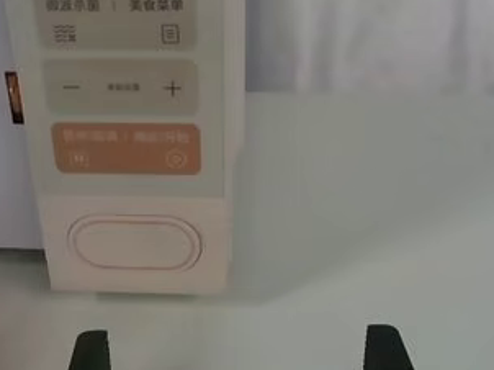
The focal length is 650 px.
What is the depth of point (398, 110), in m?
0.483
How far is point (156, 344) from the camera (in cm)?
28.1
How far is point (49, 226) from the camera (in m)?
0.275
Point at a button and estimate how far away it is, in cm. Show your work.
Position in the image: (107, 243)
Opposite edges: (69, 243), (202, 243)
Size in the image = 202 - 69 = 133 px
Actual size ≈ 5.7 cm
Depth = focal length * actual size / size in the image = 650 * 5.7 / 133 = 27.9 cm
